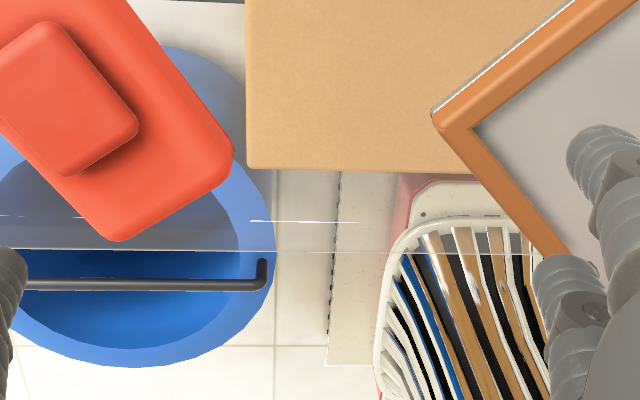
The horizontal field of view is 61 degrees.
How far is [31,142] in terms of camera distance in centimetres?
20.4

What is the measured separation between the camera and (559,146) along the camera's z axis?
0.260 metres

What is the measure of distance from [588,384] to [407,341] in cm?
84.6

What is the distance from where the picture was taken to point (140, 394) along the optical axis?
1364 millimetres

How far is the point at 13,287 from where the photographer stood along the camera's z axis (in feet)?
0.428

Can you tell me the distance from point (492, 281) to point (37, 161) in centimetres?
75.6

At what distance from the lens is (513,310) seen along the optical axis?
80.4 centimetres

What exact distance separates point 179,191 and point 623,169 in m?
0.171

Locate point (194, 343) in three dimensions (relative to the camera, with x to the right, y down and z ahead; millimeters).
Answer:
(-190, 218, 832)

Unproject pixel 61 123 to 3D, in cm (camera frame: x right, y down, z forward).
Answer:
(-9.4, -2.8, 20.0)

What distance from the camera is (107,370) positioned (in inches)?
51.93

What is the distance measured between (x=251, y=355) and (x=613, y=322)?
4.324ft

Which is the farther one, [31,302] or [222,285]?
[31,302]

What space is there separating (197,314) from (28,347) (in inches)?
25.70

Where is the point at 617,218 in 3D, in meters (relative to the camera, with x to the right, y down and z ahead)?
(0.052, 0.003, 0.095)

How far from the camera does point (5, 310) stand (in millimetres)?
124

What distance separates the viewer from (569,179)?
269mm

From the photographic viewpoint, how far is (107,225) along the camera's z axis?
0.236m

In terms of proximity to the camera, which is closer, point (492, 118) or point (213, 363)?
point (492, 118)

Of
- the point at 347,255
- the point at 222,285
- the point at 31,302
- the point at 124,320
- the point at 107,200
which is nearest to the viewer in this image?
the point at 107,200

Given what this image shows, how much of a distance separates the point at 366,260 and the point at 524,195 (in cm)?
79.8

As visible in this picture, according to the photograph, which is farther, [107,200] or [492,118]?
[492,118]

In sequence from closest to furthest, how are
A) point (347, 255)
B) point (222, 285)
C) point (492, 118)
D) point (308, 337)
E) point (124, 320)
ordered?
point (492, 118), point (222, 285), point (124, 320), point (347, 255), point (308, 337)
